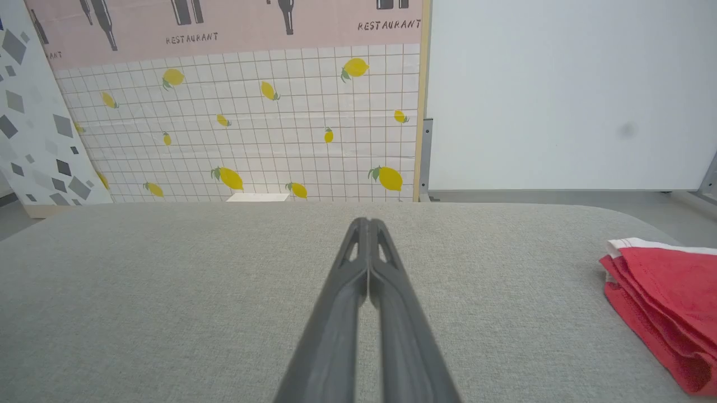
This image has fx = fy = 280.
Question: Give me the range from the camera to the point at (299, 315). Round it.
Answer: Roughly 10 in from the viewpoint.

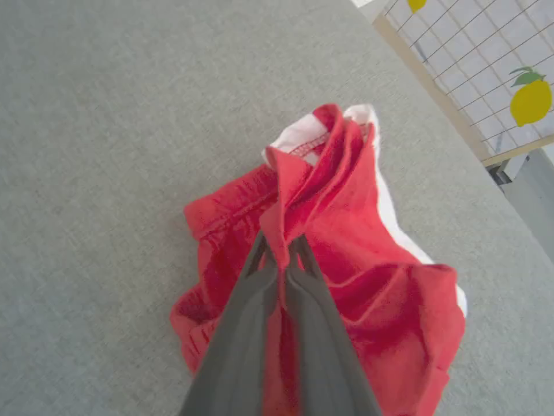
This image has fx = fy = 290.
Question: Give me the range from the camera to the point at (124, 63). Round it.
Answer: Roughly 6 in from the viewpoint.

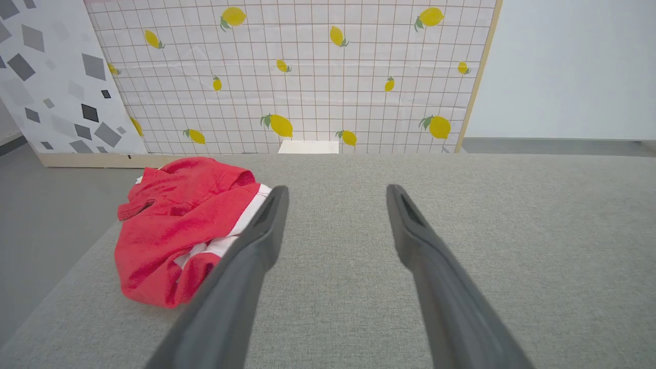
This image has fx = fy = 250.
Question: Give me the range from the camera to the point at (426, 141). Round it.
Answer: Roughly 39 in from the viewpoint.

